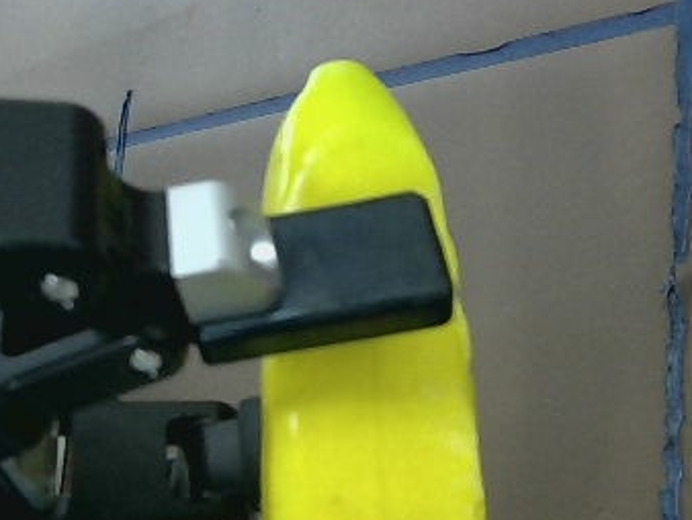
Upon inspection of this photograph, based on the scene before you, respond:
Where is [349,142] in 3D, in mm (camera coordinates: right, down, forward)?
(0, -19, 152)

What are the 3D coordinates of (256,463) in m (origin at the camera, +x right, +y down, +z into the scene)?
(-0.018, 0.042, 0.193)

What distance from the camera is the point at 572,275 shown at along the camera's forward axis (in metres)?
0.408

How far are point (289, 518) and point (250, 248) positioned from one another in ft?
0.130

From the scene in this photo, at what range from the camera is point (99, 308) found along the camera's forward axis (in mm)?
126

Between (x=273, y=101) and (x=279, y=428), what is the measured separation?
1.427 feet

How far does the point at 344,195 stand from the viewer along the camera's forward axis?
0.149 m

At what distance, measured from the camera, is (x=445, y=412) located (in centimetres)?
13.9

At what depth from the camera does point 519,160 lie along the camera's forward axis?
43.6 centimetres

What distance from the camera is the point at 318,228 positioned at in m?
0.135

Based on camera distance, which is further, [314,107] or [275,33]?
[275,33]

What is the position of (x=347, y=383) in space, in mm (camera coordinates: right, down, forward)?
(0, 18, 141)

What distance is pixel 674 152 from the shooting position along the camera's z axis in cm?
38.8

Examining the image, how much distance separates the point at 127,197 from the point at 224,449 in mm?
82

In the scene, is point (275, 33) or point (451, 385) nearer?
point (451, 385)

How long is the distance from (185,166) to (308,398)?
483 millimetres

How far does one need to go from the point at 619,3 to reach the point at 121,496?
1.056 feet

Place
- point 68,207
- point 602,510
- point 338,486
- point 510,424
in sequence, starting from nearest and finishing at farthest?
point 68,207 < point 338,486 < point 602,510 < point 510,424

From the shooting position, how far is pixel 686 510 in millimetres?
360

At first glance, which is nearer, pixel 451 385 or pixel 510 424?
pixel 451 385

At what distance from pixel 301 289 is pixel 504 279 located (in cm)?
31.0

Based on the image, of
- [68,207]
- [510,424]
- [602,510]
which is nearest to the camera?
[68,207]

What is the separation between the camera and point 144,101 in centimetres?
65.0
